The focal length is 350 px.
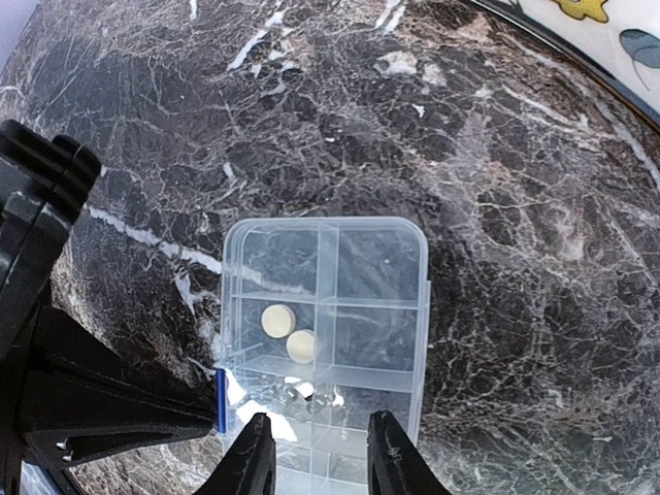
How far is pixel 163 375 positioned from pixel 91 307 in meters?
0.067

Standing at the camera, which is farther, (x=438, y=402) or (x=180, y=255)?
(x=180, y=255)

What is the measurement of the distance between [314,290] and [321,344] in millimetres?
20

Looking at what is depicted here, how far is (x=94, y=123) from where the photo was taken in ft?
0.608

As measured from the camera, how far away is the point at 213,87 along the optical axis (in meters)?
0.152

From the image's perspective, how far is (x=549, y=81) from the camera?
0.336 ft

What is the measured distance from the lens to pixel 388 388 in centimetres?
11.6

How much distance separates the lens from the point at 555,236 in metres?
0.101

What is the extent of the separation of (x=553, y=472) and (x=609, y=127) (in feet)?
0.423

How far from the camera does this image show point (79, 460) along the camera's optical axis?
4.14 inches

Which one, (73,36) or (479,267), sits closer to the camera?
(479,267)

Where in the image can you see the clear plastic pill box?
[373, 309]

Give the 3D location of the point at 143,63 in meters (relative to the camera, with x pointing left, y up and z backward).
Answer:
(0.105, 0.110, -0.173)

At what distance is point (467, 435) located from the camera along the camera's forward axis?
10.6 cm

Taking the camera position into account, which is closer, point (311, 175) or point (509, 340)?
point (509, 340)

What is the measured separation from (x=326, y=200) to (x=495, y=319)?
0.073 metres

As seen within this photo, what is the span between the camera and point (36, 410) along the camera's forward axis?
0.251ft

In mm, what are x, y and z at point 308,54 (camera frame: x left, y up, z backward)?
(5, 83, -136)
